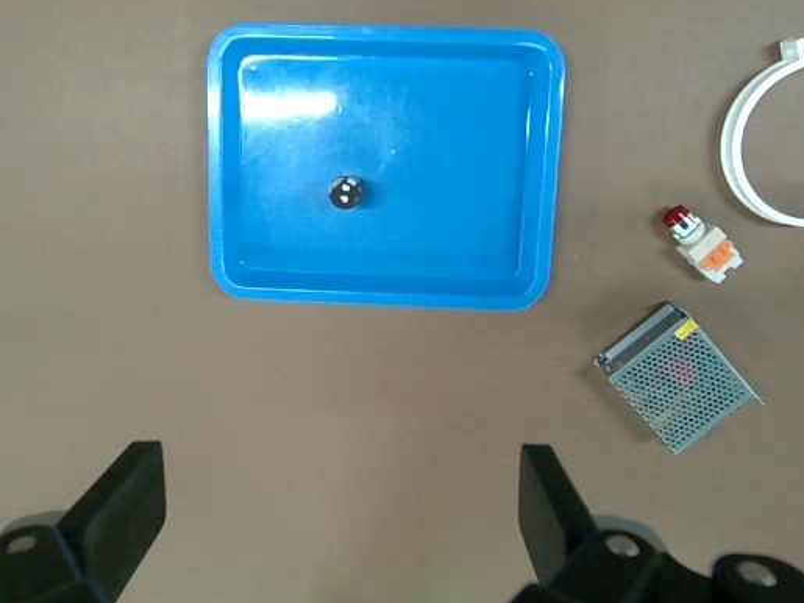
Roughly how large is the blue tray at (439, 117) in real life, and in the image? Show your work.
Physical size ≈ 33.3 cm
Edge pixels: (209, 159), (555, 171)
Size in pixels = sqrt((555 - 209)^2 + (171 - 159)^2) = 346 px
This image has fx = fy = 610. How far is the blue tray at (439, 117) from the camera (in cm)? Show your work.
Distance = focal length * physical size / size in pixels = 610 * 33.3 / 346 = 58.7 cm
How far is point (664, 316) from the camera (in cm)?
60.4
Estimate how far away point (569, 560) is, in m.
0.106
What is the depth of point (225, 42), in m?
0.564
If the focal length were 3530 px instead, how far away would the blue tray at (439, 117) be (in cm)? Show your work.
Distance = focal length * physical size / size in pixels = 3530 * 33.3 / 346 = 339.7 cm
